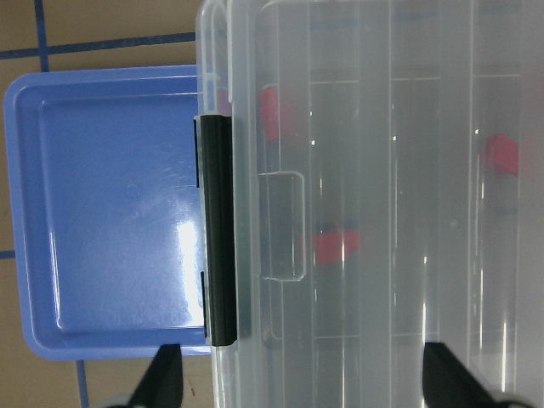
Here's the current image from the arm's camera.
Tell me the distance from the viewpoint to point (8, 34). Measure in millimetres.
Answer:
Looks like 467 millimetres.
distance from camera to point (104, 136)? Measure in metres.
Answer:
Roughly 0.468 metres.
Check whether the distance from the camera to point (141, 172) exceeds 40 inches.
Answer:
no
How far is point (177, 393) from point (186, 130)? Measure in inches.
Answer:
Estimated: 14.5 inches.
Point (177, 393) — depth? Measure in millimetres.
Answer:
Depth: 138 millimetres.
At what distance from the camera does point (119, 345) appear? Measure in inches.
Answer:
18.3 inches, roughly.
